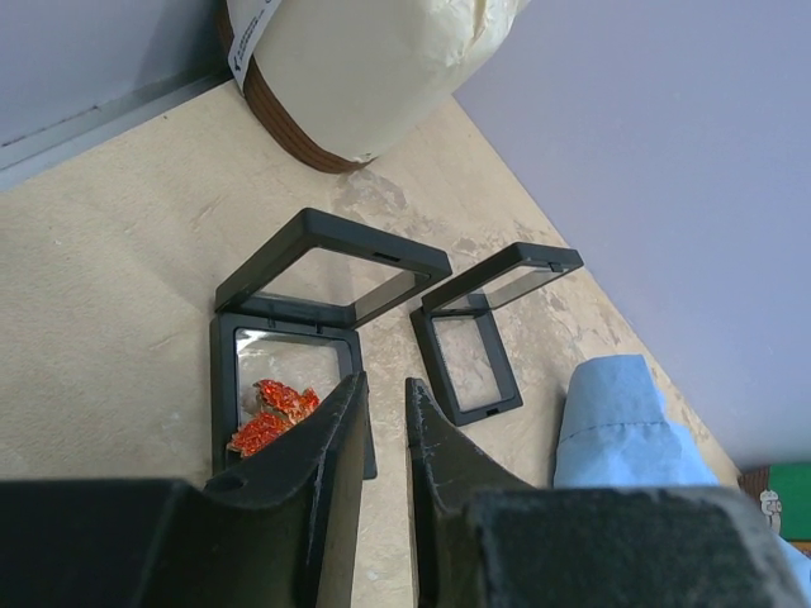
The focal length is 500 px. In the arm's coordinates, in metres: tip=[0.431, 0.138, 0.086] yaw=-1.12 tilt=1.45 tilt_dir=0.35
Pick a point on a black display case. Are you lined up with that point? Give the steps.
Black display case: pixel (292, 309)
Going straight down, the gripper lands at: (270, 445)
Offset right in the image ≈ -0.006 m (measured parallel to the ground, though from here the point appears right of the landing spot)
Offset up in the image ≈ 0.053 m
Image right, in the arm's axes = (cos(yaw), sin(yaw)) = (cos(-1.12), sin(-1.12)) = (0.436, -0.900)
Image up, in the arm's axes = (-sin(yaw), cos(yaw)) = (0.900, 0.436)
Move = offset right * image right + offset up * image up = -0.006 * (0.436, -0.900) + 0.053 * (0.900, 0.436) = (0.045, 0.029) m
Goal = tip + move = (0.431, 0.138) + (0.045, 0.029) = (0.476, 0.167) m
Distance to move = sqrt(0.045^2 + 0.029^2) = 0.054 m
Lined up (within 0.02 m)? 0.054 >= 0.02, so no
